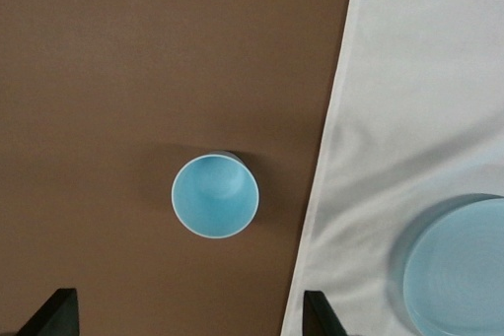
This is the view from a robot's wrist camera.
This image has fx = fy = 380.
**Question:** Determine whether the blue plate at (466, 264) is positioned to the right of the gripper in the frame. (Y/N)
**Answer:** Y.

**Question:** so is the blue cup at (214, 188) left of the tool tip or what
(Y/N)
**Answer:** N.

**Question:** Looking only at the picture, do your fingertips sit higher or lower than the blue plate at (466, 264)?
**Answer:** Lower.

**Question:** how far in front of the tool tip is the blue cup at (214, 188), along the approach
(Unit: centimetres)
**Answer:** 25.5

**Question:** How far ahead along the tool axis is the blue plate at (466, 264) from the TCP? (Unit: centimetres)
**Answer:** 24.7

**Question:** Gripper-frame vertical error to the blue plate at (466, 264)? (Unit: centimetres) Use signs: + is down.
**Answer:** 6.6

